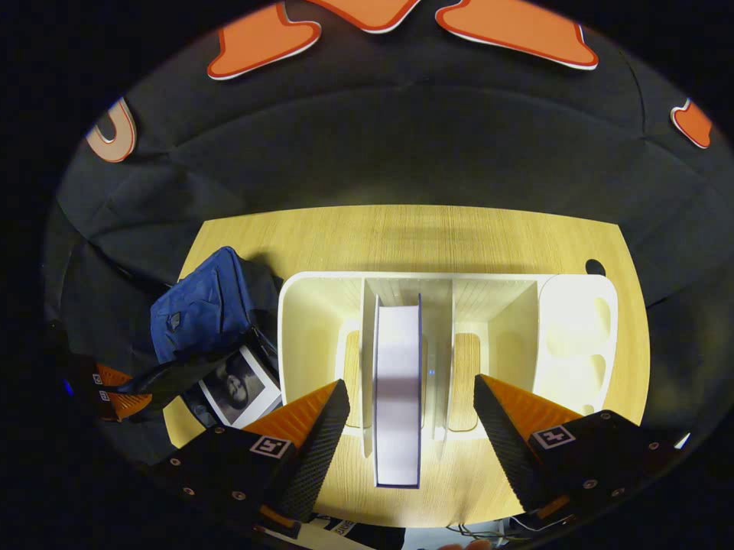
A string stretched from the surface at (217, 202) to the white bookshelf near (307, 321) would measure 38.7 centimetres.
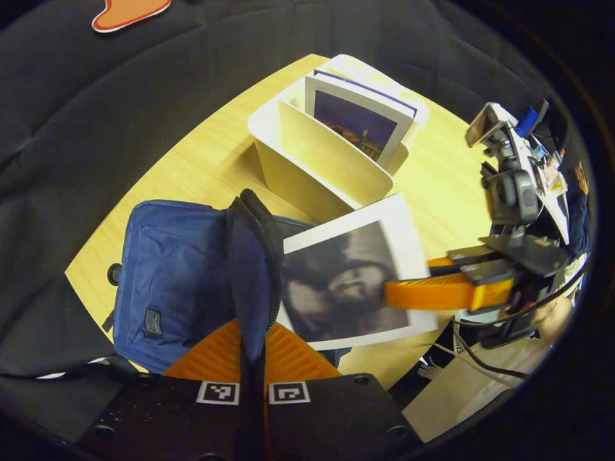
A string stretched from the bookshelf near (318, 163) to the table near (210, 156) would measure 24.9 centimetres.
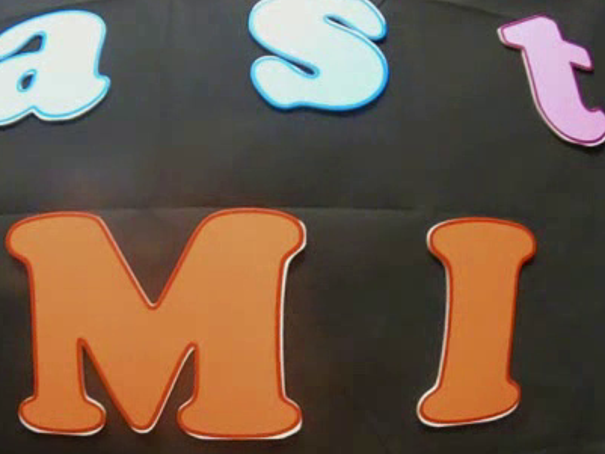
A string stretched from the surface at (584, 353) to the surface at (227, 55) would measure 74.6 centimetres.
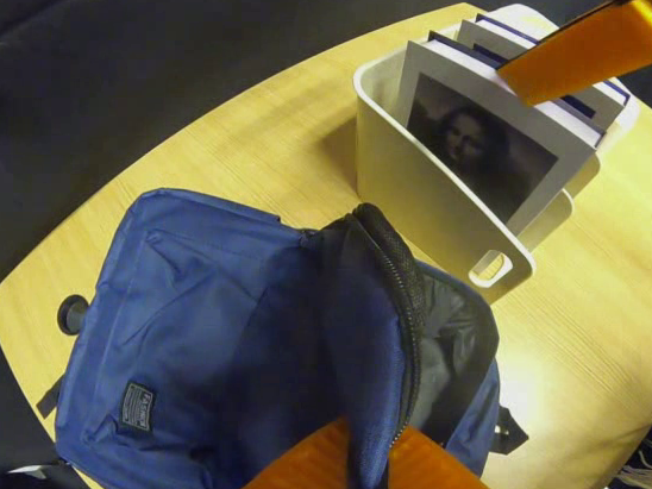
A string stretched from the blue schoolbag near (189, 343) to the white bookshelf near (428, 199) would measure 26.3 centimetres.
